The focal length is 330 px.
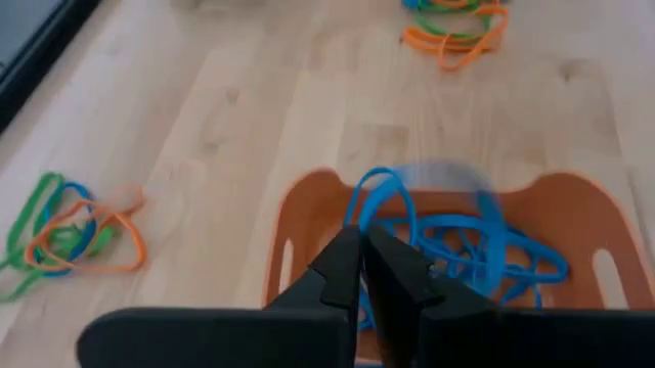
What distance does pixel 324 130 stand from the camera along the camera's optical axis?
25.1 centimetres

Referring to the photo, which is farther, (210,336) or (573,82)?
(573,82)

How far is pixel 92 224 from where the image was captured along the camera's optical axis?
8.96 inches

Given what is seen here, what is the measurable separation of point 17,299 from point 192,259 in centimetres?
11.9

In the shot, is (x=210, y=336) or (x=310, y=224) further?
(x=310, y=224)

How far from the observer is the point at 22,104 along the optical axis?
0.30m

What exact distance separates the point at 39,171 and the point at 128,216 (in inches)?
3.97

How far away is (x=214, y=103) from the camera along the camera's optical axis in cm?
27.7

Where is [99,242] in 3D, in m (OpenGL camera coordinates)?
(-0.158, -0.038, -0.225)

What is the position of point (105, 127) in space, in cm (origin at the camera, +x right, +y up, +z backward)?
(-19.0, 5.1, -27.9)

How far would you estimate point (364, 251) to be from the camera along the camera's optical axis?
3.95 inches

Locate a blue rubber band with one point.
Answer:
(381, 200)

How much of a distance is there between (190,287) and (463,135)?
210 mm

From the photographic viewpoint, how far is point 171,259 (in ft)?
0.72

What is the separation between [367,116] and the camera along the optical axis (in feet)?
0.83

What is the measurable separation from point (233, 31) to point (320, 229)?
229 millimetres

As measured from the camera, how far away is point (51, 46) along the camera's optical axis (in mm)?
326

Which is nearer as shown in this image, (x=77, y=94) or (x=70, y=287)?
(x=70, y=287)
